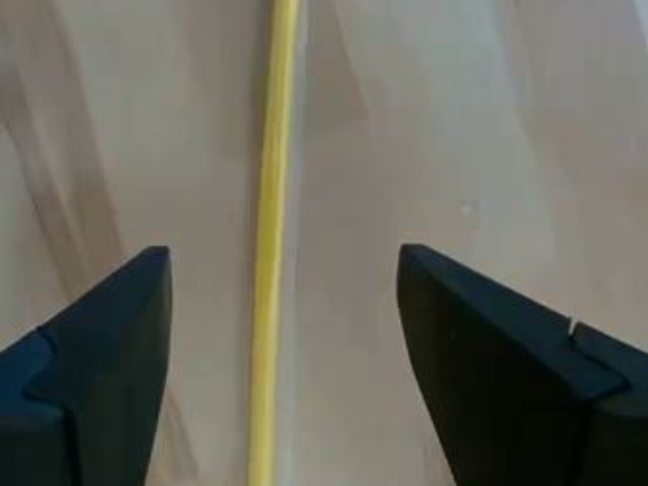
axial distance tip to the yellow chopstick at x=283, y=119	73 mm
up-down alignment to the yellow chopstick at x=283, y=119, tool frame	up by 8 mm
